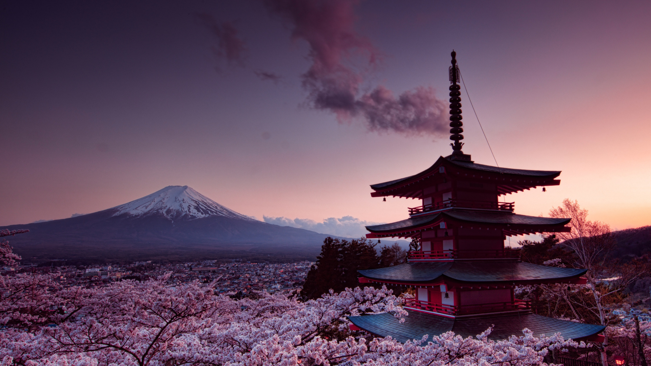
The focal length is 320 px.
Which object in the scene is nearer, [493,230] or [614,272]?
[493,230]

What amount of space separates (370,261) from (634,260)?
21257 mm

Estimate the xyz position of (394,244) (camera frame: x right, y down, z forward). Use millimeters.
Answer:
(13454, 12059, 62250)

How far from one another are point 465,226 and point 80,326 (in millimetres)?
14006

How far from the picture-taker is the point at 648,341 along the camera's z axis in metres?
19.4

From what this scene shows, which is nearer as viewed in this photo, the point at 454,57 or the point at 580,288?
the point at 454,57

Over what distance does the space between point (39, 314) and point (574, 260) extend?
108 ft

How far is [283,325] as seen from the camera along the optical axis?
35.2 feet

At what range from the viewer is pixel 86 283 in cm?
2250

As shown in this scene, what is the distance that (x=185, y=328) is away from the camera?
1005 cm

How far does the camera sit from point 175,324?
10.3 metres

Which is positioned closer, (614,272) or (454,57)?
(454,57)

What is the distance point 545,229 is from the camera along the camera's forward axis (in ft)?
41.0

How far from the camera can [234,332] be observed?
9.78m

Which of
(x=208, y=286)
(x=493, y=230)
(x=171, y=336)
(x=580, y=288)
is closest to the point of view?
(x=171, y=336)

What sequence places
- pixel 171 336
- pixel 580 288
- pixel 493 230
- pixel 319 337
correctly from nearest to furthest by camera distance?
pixel 319 337 → pixel 171 336 → pixel 493 230 → pixel 580 288

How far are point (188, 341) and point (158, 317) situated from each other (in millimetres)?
5591

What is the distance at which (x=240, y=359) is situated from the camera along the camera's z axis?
744 cm

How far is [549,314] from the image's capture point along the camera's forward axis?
22312 mm

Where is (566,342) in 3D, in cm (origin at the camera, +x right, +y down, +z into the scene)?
(714, 473, 943)

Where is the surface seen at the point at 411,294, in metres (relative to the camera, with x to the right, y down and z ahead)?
(6.72, 8.78, 24.95)

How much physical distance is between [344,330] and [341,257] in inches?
693

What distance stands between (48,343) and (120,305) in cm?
498
